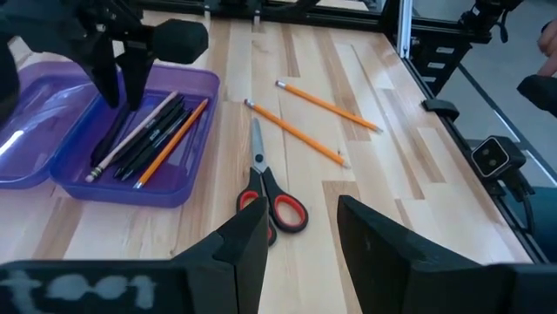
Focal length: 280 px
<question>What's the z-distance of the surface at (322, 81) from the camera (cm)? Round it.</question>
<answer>Approximately 51 centimeters</answer>
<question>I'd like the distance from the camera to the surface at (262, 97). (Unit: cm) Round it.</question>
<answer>Approximately 45 centimeters</answer>
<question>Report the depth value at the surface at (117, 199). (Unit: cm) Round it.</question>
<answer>Approximately 29 centimeters</answer>
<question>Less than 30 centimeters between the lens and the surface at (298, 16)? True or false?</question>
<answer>False</answer>
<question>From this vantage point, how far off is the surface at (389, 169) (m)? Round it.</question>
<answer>Approximately 0.39 meters</answer>
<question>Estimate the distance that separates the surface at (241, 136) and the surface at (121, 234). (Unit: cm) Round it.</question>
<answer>Approximately 19 centimeters</answer>
